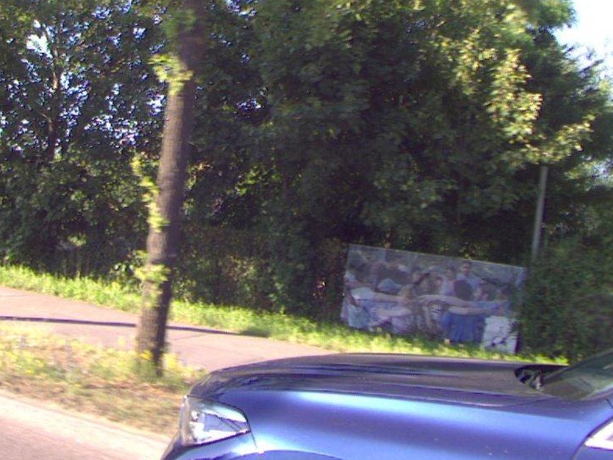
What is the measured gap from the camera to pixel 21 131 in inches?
682

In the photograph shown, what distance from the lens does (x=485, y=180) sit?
17.4m

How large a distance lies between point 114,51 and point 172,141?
35.9 ft

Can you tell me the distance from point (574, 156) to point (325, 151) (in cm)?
603

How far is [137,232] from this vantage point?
18691 mm

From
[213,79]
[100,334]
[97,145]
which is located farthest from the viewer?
[97,145]

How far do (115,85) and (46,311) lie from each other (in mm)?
6759

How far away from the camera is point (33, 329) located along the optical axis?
30.5ft

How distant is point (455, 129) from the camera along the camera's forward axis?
61.6ft

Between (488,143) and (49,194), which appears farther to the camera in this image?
(488,143)

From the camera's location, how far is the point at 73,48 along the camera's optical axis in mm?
17799

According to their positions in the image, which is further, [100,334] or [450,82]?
[450,82]

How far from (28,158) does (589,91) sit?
41.1 feet

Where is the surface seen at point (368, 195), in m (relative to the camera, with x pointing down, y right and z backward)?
(-0.67, 1.17, -17.54)

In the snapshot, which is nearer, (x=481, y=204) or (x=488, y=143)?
(x=481, y=204)

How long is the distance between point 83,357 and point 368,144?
30.3 feet

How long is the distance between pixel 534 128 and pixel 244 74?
5577 millimetres

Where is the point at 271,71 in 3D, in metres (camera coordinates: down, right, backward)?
(-2.80, -0.68, -15.40)

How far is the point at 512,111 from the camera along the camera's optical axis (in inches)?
630

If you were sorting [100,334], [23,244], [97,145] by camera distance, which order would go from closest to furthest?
[100,334] → [97,145] → [23,244]

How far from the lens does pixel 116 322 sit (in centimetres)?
1148

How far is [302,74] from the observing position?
49.2 ft

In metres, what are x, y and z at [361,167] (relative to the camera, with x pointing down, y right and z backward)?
(-1.17, 0.97, -16.58)
